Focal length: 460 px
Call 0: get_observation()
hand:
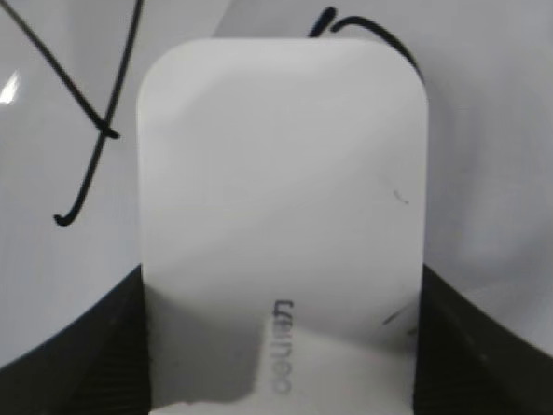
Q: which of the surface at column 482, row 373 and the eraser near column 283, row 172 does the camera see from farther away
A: The eraser near column 283, row 172
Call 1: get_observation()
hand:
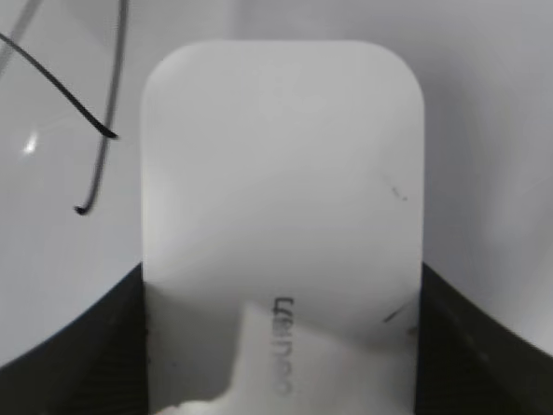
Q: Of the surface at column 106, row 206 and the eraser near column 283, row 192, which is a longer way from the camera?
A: The surface at column 106, row 206
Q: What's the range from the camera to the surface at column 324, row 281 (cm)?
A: 9.9 cm
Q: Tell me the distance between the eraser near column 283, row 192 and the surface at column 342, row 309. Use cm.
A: 2.8 cm
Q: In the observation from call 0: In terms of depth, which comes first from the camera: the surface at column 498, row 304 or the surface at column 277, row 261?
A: The surface at column 277, row 261
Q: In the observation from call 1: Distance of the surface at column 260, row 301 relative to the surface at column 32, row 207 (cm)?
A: 13.0 cm
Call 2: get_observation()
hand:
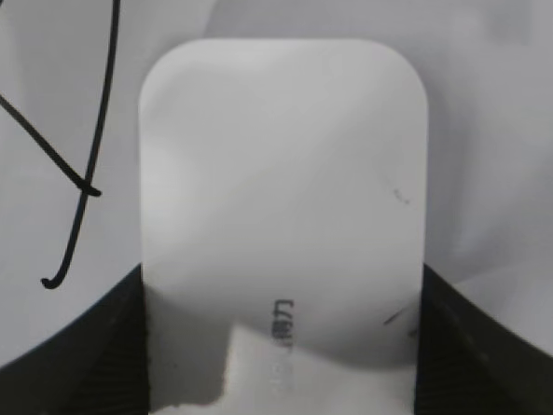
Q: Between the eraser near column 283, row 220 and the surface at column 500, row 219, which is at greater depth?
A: The surface at column 500, row 219
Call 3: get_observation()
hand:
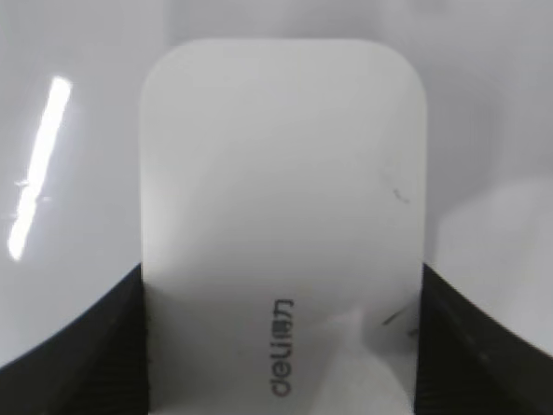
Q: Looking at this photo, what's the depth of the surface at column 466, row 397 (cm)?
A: 7.9 cm
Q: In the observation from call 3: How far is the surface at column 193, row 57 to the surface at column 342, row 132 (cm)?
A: 3.5 cm
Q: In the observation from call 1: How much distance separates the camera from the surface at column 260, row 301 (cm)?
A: 10.0 cm
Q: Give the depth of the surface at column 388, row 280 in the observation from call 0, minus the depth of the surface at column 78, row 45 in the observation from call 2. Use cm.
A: -3.5 cm
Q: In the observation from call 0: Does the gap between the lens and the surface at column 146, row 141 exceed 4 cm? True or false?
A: True
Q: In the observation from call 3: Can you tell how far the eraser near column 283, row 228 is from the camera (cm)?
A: 9.8 cm
